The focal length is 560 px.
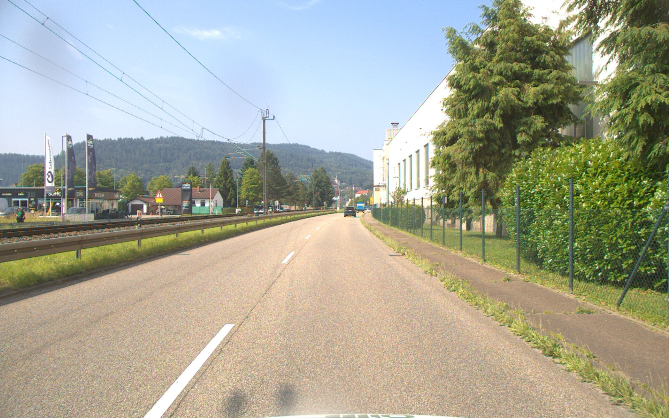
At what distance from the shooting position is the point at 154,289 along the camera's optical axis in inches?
403

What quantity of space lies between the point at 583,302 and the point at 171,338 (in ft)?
20.0

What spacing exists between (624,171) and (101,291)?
9301 millimetres

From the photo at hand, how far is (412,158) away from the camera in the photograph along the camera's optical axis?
63779mm

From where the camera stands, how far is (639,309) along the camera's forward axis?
775 centimetres

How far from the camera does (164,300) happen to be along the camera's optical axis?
9101 millimetres

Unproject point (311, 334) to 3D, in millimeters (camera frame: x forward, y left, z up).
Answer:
(6856, 348, -1504)

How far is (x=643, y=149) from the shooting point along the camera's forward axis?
748 cm

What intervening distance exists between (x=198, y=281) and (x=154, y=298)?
216 centimetres

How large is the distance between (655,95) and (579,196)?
3.22 metres

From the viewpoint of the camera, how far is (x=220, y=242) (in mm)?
23475

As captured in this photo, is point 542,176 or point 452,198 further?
point 452,198

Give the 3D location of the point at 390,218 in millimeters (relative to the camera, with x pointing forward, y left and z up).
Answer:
(43122, -3886, -981)

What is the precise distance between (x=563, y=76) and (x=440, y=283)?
9.50 meters

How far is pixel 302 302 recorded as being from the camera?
9126mm

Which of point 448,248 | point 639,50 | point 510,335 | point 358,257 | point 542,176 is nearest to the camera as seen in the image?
point 510,335

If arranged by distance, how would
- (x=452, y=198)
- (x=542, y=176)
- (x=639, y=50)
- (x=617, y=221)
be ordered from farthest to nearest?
(x=452, y=198)
(x=542, y=176)
(x=617, y=221)
(x=639, y=50)

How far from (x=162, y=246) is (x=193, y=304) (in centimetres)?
929

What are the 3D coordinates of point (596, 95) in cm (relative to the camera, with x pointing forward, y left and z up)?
(830, -377, 155)

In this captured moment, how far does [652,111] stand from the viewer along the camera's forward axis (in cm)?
751

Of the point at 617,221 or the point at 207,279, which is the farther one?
the point at 207,279

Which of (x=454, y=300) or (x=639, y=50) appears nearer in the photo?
(x=639, y=50)

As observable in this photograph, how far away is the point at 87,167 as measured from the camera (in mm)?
59935
